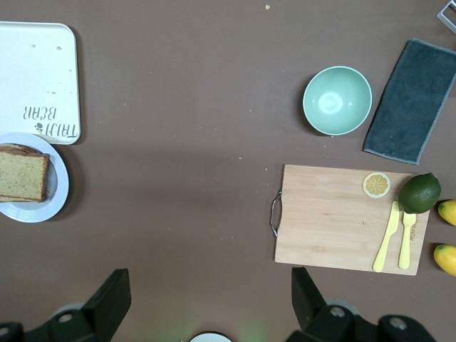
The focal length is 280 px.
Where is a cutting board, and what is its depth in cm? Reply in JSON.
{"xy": [331, 226], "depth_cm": 62.6}
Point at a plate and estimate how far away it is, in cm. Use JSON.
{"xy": [30, 213], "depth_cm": 67.2}
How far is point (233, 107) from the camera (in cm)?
60.9
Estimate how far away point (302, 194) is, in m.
0.618
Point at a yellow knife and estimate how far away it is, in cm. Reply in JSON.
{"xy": [393, 222], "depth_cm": 61.2}
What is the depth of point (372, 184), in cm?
60.0
